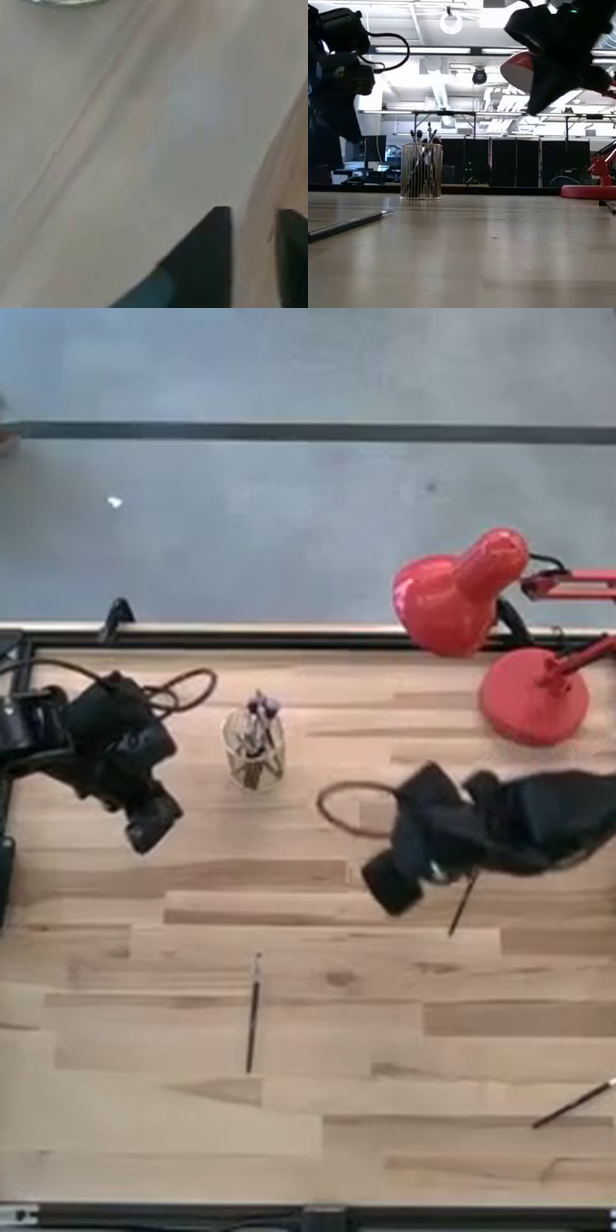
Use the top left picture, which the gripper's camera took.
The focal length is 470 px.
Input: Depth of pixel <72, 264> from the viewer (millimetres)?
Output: roughly 189 millimetres
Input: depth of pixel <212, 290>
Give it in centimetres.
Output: roughly 6.6 centimetres
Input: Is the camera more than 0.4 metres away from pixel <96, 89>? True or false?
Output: false
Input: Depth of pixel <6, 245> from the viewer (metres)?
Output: roughly 0.185 metres
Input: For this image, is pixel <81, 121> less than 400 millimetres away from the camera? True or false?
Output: true
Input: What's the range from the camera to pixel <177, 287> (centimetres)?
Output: roughly 6.7 centimetres
